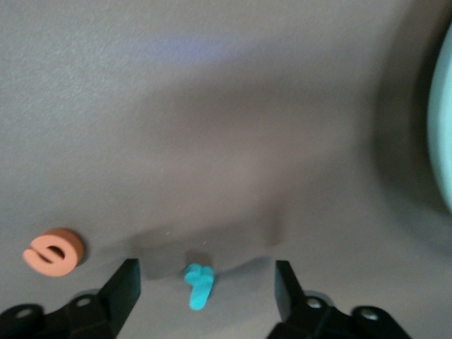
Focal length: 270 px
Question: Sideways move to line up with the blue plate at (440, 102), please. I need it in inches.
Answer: Estimate: 4 inches right.

